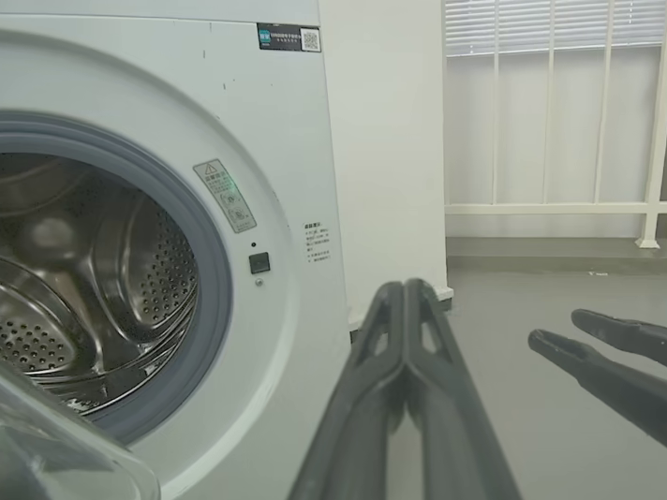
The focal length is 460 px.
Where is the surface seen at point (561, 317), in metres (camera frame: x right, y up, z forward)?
(0.681, -0.205, 1.295)

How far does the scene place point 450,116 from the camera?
1.865 m

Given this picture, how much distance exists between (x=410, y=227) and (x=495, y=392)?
0.540m

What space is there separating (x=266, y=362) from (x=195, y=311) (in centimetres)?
10.7

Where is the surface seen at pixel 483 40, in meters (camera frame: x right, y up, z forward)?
(0.564, 0.795, 1.701)

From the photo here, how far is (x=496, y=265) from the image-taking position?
1.790m

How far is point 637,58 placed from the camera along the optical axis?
150.5 centimetres

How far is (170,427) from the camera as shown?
0.543m

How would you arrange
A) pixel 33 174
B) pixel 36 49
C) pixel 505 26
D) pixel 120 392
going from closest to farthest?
pixel 36 49 → pixel 120 392 → pixel 33 174 → pixel 505 26

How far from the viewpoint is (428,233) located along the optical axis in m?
1.382

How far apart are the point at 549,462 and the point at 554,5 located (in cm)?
154.6

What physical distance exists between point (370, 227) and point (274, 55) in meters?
0.831

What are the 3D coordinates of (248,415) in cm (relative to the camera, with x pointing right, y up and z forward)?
(-10.0, -19.8, 56.9)

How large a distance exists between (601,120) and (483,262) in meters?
0.710

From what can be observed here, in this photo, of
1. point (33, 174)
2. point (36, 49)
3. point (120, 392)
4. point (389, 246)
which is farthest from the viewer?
point (389, 246)

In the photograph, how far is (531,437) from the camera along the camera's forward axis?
2.797 feet

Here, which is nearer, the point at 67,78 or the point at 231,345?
the point at 67,78

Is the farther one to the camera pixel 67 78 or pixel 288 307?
pixel 288 307

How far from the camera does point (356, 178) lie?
124.0cm

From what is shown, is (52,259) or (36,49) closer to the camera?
(36,49)

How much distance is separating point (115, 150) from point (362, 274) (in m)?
0.910

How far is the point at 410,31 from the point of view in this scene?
1.194 metres

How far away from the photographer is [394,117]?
1.241 meters
